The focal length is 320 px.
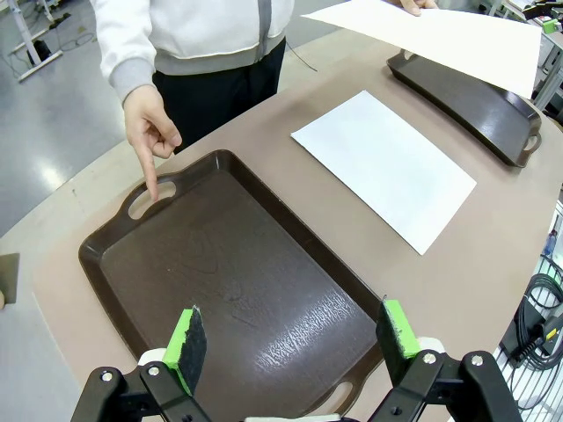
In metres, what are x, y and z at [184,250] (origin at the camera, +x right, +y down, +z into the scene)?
(-0.134, 0.052, 0.432)

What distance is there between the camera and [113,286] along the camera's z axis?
40.1 cm

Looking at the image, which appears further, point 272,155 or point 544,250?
point 544,250

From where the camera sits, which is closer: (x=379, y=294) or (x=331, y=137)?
(x=379, y=294)

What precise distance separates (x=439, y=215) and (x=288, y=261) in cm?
26.9

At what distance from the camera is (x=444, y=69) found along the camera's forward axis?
690 millimetres

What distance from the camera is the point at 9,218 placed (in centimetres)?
137.3

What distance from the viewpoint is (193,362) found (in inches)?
4.54

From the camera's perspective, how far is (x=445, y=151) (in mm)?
555

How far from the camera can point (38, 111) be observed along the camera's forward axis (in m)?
1.762

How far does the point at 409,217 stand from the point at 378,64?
409 millimetres

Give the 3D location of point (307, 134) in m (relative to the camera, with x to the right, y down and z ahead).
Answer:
(0.050, -0.139, 0.548)

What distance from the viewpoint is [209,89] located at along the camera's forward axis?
638mm

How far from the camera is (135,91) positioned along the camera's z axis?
381 millimetres

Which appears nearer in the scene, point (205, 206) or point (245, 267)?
point (245, 267)

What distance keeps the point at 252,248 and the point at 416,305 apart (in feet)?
0.819

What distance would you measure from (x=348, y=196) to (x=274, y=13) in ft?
1.285
